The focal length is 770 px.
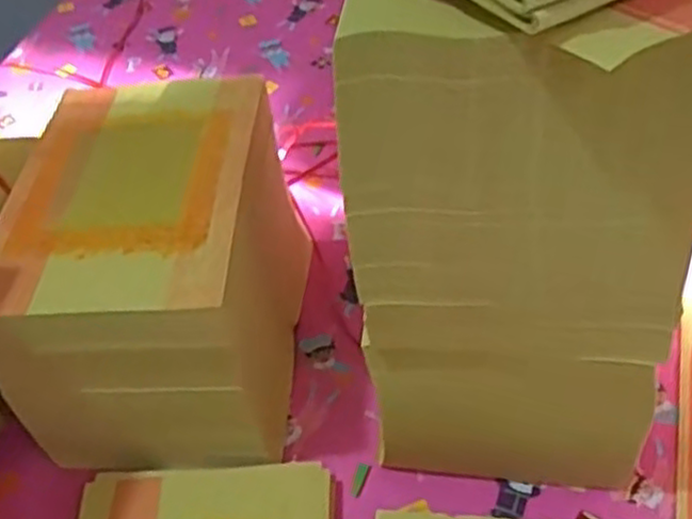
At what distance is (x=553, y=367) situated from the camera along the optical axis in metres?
0.429

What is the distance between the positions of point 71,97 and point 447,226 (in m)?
0.342

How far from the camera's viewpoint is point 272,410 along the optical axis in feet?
1.807

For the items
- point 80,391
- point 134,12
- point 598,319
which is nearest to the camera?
point 598,319

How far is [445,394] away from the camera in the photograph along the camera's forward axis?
0.466m

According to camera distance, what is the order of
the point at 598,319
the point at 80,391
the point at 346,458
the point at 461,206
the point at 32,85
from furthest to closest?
1. the point at 32,85
2. the point at 346,458
3. the point at 80,391
4. the point at 598,319
5. the point at 461,206

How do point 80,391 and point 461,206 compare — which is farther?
point 80,391

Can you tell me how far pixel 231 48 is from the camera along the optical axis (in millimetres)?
919

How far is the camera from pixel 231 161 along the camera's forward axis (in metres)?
0.519

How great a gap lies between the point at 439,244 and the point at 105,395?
0.825ft

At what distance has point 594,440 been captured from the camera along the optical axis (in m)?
0.470

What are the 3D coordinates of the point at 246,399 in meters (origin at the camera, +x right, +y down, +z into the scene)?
(-0.064, 0.091, 0.500)

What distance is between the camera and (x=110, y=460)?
52.8 cm

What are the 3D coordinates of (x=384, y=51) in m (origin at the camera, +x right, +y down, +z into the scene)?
(0.016, -0.085, 0.314)

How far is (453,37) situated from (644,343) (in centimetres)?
19.9

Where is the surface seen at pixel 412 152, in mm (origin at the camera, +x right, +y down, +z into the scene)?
(29, -47, 340)

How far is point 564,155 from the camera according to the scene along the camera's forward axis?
33.4 centimetres

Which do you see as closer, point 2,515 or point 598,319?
point 598,319

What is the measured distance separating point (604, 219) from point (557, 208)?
0.022m

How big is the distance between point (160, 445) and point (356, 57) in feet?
1.053

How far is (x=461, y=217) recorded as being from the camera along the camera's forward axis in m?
0.363

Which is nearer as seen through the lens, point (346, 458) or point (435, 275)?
point (435, 275)
